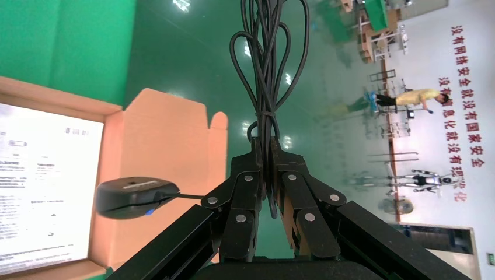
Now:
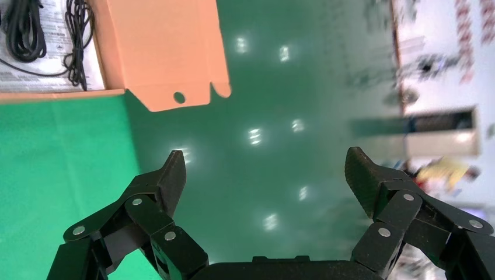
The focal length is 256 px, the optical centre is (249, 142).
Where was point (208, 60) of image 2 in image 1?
hidden
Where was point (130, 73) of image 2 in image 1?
[119, 249]
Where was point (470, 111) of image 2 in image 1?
[468, 231]
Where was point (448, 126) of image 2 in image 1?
[445, 243]
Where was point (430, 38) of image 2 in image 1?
[423, 155]
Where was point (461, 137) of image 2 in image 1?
[460, 261]
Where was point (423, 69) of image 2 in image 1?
[417, 183]
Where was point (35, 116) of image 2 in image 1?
out of view
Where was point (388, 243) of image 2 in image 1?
on the gripper
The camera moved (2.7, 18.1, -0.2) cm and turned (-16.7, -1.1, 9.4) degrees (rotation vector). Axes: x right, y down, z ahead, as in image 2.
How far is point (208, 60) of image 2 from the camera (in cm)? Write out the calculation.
In image 1: hidden, so can't triangulate
Depth by eye ≈ 52.2 cm
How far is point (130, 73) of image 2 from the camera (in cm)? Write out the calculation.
In image 1: (119, 249)
Lens distortion: small
Corrected for the turn = (119, 249) rotated by (16.7, 1.1, -9.4) degrees = (147, 186)
Parallax in y = 186 − 73 = 113 px
Pixels from centre = 186 − 142 = 44 px
Depth = (focal length × move down − pixels from centre × move ahead) ÷ parallax = (256 × 18.1 − 44 × (-0.2)) ÷ 113 = (4633.6 − (-8.8)) ÷ 113 = 4642.4 ÷ 113 = 41.1 cm
